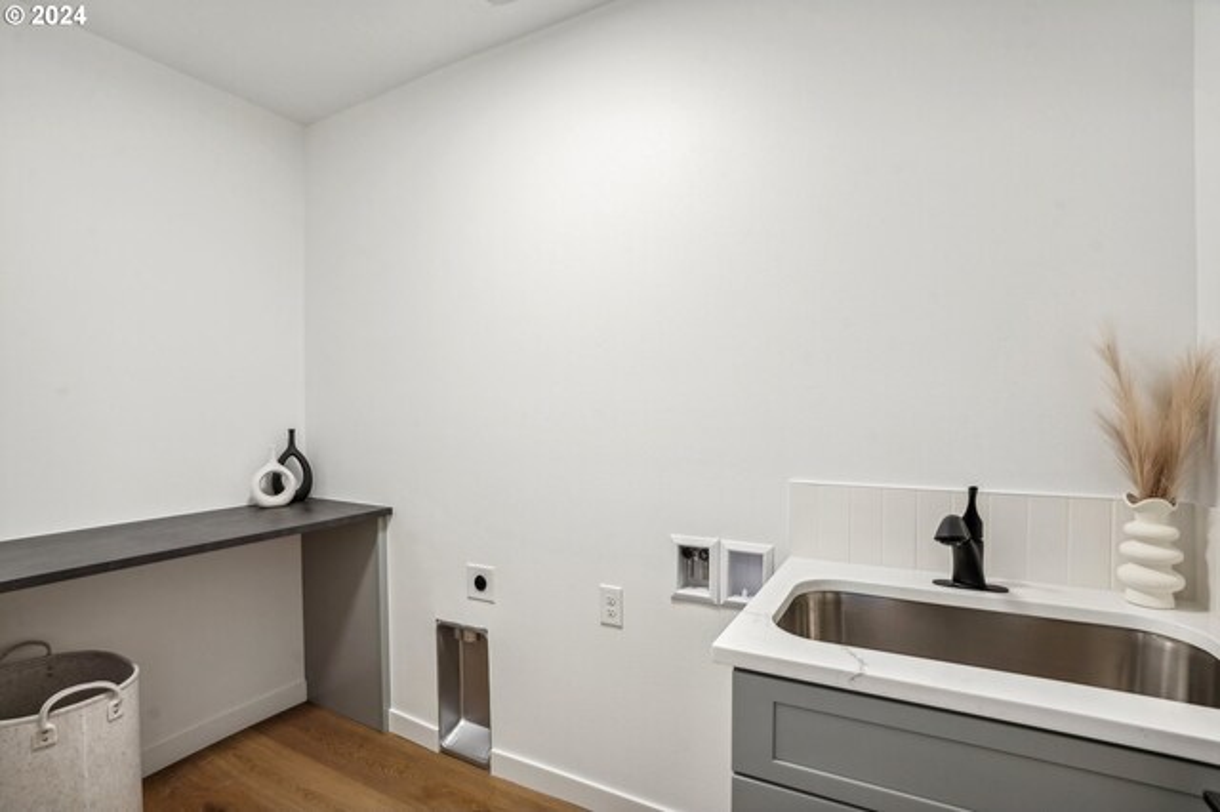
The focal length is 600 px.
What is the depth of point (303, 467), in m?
2.396
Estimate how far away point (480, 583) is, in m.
2.037
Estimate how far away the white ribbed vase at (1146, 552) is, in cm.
110.2
